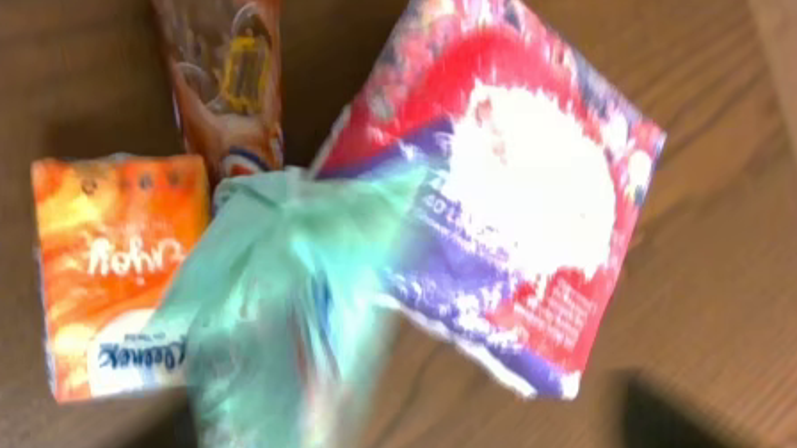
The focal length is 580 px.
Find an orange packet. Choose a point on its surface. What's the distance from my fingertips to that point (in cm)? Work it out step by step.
Where the fingertips would meet: pixel (393, 430), depth: about 9.5 cm
Orange packet: pixel (121, 203), depth: about 17.9 cm
Ahead = object depth - fingertip depth = 17.9 - 9.5 = 8.4 cm
Right of the fingertips: about -8.5 cm
Down from the fingertips: about -3.9 cm
Total distance = sqrt(ahead^2 + right^2 + down^2) = sqrt(8.4^2 + (-8.5)^2 + (-3.9)^2) = 12.6 cm
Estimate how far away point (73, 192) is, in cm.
17.5
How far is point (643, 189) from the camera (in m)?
0.24
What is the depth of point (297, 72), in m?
0.24
